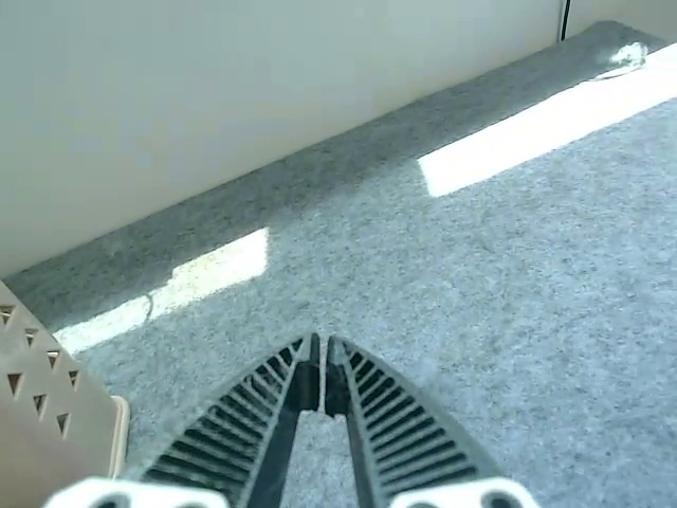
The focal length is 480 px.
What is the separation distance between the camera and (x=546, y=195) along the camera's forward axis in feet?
1.06

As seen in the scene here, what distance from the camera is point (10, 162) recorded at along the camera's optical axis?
0.38m

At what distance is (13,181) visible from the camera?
392mm

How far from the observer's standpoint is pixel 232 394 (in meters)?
0.11

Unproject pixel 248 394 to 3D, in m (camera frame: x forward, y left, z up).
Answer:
(0.107, 0.023, -0.031)

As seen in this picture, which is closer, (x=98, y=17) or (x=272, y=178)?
(x=98, y=17)

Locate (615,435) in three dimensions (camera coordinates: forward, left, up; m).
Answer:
(0.196, -0.108, -0.074)

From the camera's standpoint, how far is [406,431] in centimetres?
9.2

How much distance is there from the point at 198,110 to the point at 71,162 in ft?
0.37

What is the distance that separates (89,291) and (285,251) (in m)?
0.16

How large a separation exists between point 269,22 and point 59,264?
10.95 inches

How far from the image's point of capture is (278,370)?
11.9 centimetres

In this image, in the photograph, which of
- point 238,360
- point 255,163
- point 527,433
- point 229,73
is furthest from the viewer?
point 255,163

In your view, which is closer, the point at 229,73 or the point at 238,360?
the point at 238,360

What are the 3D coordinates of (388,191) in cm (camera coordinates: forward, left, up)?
(37.7, -3.0, 5.0)

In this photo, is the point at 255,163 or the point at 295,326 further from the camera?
the point at 255,163

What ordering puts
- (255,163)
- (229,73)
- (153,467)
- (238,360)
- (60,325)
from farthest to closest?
(255,163), (229,73), (60,325), (238,360), (153,467)

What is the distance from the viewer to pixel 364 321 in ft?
0.91

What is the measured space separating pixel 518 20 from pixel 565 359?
15.51 inches

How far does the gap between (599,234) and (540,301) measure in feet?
0.21

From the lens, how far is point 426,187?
1.206 ft

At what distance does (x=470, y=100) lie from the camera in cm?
46.3

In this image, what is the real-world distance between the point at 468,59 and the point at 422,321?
1.098 feet
